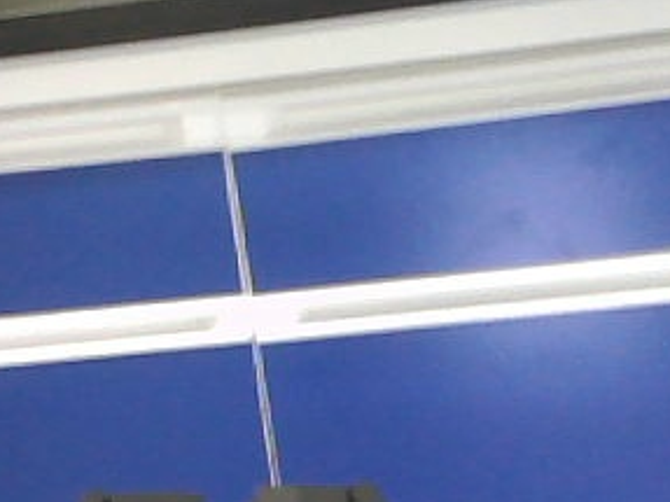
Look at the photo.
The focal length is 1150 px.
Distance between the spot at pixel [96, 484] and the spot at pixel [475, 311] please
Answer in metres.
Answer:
approximately 0.289 metres
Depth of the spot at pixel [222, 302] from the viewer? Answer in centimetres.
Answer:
approximately 69.6 centimetres
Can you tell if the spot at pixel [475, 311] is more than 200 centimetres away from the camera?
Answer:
no
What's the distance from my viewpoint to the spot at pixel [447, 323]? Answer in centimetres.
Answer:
approximately 72.4 centimetres
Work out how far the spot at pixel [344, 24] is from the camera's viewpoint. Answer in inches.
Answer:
approximately 23.0 inches
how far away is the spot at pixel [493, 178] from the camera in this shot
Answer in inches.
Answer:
approximately 26.3 inches
